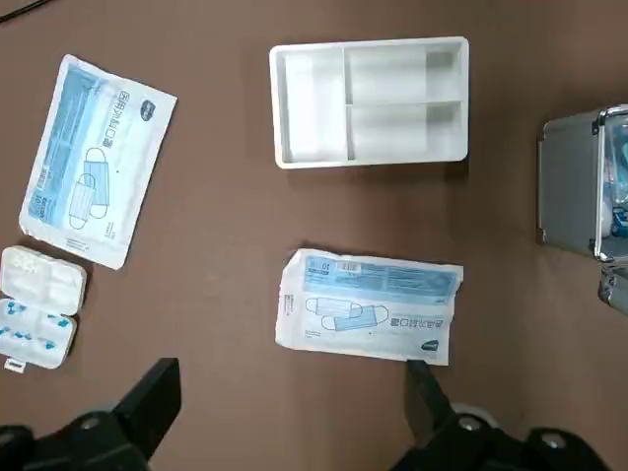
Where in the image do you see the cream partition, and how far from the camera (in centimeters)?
[368, 100], 49.0 centimeters

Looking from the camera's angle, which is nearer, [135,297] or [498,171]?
[498,171]

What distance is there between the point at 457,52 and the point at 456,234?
0.739 ft

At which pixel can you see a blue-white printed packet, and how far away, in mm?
(368, 303), 514 mm

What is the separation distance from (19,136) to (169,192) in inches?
8.24

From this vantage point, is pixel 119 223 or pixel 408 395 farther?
pixel 119 223

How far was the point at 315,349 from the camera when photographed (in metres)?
0.533

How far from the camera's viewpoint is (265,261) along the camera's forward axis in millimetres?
524

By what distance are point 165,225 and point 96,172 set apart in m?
0.109

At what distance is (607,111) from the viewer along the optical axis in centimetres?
37.5

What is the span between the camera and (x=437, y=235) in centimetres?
51.4

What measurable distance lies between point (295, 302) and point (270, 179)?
6.60 inches

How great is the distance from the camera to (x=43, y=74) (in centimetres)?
49.3

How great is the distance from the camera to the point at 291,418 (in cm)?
55.7

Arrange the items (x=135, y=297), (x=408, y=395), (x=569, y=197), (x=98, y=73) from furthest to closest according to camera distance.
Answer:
(x=135, y=297), (x=98, y=73), (x=569, y=197), (x=408, y=395)

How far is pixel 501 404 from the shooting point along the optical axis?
1.799 feet

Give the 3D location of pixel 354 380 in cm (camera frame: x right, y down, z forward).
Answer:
(5.8, 21.0, 54.7)

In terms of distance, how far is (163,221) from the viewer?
0.518 metres

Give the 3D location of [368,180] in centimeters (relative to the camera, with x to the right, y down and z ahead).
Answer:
(7.1, -7.2, 50.6)
